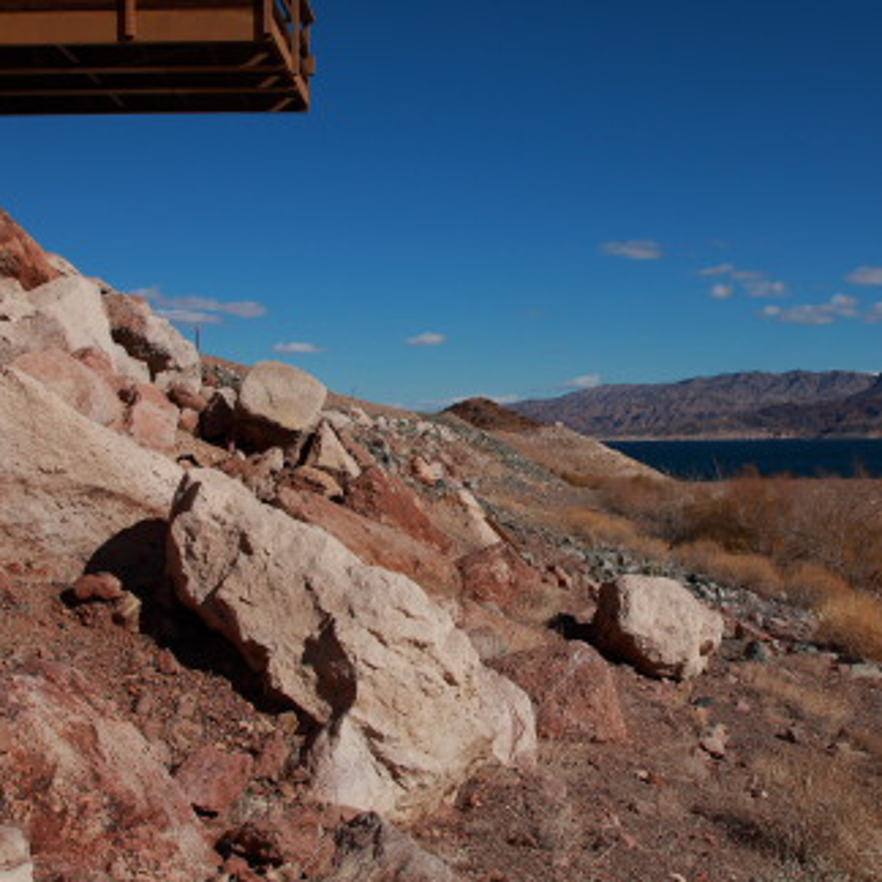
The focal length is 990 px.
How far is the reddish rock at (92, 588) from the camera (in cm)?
546.9
